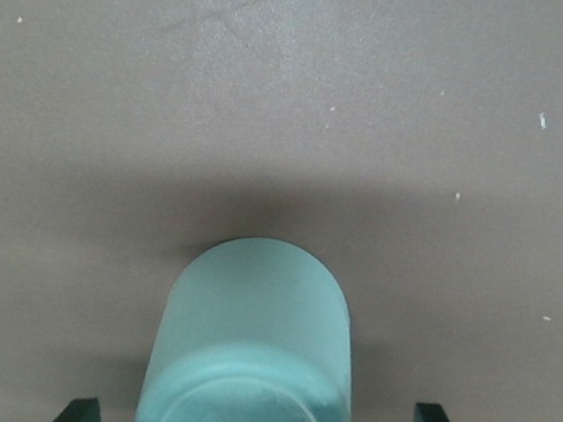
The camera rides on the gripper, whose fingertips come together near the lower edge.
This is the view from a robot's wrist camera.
how far should the hand go to the side and up or down to be in front of the sage green cup at (246, 400)
I need it in inches. 0.1 left; 0.8 up
